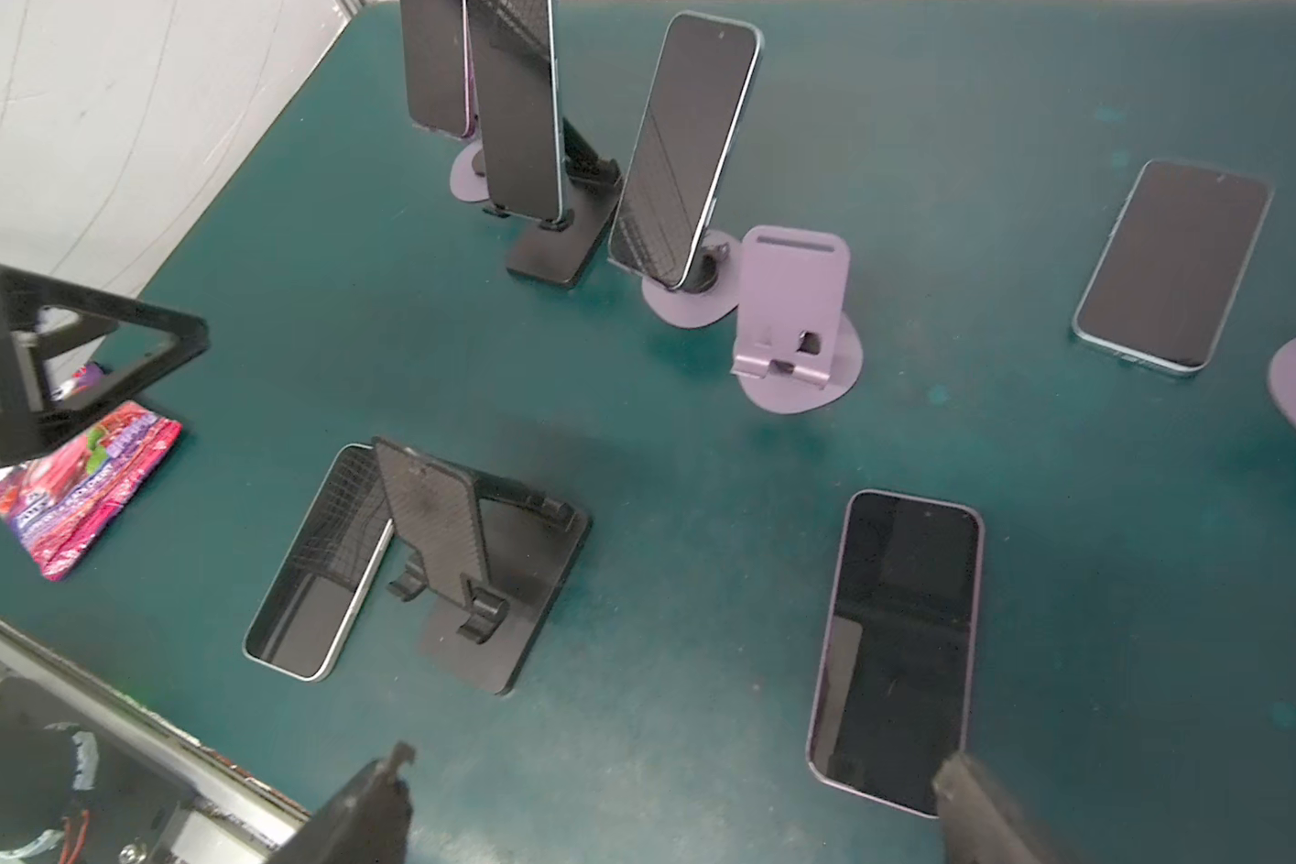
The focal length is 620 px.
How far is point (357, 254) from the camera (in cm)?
56.7
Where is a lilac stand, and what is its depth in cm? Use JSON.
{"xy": [799, 346], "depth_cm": 36.7}
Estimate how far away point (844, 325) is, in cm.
41.8
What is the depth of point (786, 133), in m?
0.515
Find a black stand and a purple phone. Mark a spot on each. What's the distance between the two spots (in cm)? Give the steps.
Black stand: pixel (554, 250), depth: about 50.3 cm
Purple phone: pixel (896, 659), depth: about 31.9 cm
Gap in the image plane: about 32.7 cm
Depth gap = 50.3 - 31.9 = 18.4 cm
Straight-line distance = sqrt(gap in the image plane^2 + depth gap^2) = sqrt(32.7^2 + 18.4^2) = 37.5 cm
